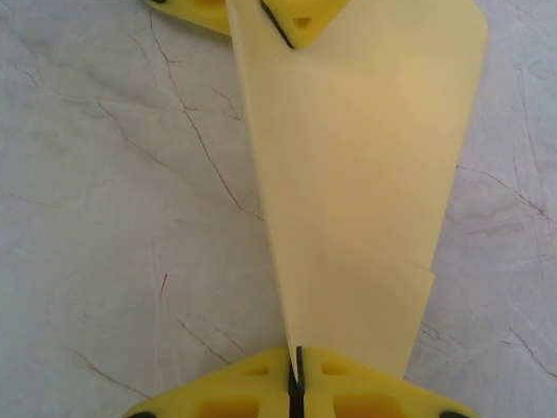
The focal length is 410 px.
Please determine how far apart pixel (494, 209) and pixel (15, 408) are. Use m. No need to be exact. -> 0.14
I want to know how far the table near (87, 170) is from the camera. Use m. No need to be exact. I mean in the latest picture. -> 0.10
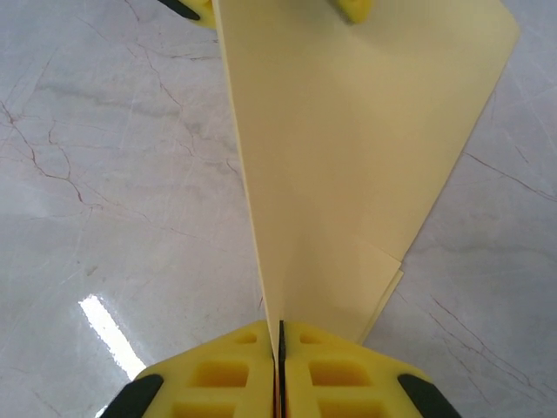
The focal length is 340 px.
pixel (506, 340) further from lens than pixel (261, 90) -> no
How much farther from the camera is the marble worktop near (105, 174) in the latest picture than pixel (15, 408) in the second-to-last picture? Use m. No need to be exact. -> 0.04
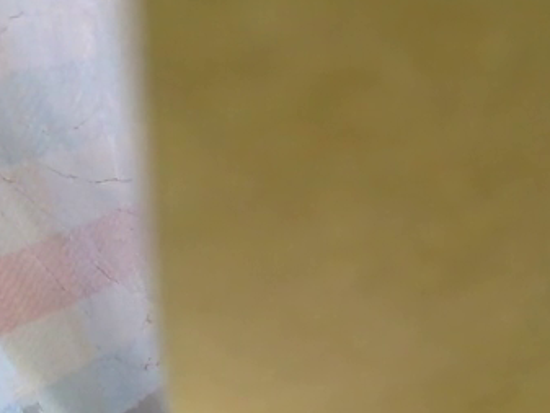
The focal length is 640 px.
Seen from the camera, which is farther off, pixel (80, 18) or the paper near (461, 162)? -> pixel (80, 18)
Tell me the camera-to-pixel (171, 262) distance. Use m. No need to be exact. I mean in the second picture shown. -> 0.11
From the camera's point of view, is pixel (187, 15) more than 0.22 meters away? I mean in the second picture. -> no
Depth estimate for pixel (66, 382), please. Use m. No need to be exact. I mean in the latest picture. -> 0.22
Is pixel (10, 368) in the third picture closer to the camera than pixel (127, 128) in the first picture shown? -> no
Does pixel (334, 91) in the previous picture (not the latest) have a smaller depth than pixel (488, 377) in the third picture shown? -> no
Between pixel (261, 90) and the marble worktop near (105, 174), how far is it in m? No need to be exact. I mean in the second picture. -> 0.07
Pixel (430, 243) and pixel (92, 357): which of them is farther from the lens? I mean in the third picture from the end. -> pixel (430, 243)
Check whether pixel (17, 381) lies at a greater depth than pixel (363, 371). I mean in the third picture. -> yes
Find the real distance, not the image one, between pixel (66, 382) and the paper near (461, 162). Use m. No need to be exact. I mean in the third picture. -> 0.19
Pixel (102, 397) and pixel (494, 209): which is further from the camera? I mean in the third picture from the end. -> pixel (494, 209)
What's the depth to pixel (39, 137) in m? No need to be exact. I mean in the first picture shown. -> 0.10
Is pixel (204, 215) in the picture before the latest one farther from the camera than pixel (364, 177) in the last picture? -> yes
